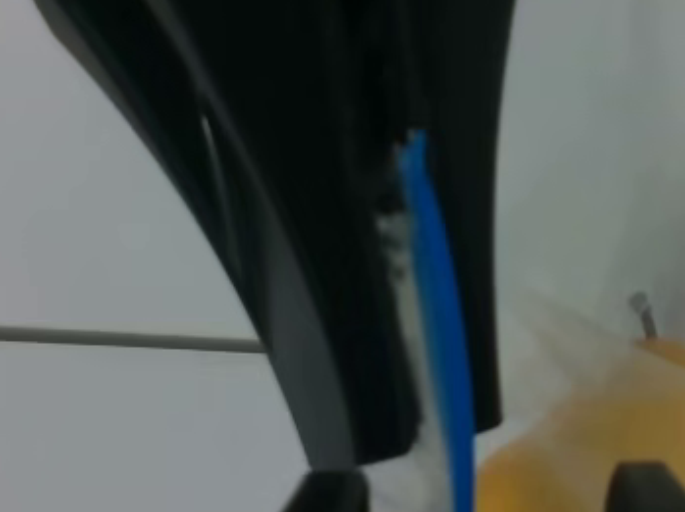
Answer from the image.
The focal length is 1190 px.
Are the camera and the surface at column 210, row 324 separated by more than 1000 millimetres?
no
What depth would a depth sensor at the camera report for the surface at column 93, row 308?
581 millimetres
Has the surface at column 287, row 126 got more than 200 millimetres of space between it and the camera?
no
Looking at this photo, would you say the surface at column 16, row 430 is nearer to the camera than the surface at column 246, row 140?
no
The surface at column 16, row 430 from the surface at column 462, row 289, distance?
476 millimetres
